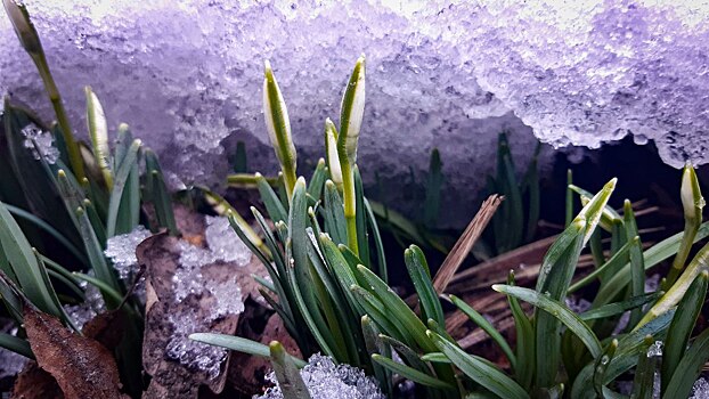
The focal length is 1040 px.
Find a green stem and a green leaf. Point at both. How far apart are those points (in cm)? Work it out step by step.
Green stem: pixel (60, 115), depth ≈ 29.7 cm
Green leaf: pixel (634, 260), depth ≈ 26.1 cm
Gap in the image plane ≈ 15.8 cm
Depth gap = 29.7 - 26.1 = 3.6 cm
Distance = √(gap in the image plane² + depth gap²) = √(15.8² + 3.6²) = 16.2 cm
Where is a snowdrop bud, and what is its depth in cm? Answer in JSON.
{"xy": [352, 111], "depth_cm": 24.0}
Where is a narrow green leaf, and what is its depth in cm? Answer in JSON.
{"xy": [238, 344], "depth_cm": 25.5}
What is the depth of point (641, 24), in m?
0.288
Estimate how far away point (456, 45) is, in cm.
30.1
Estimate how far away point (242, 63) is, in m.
0.312
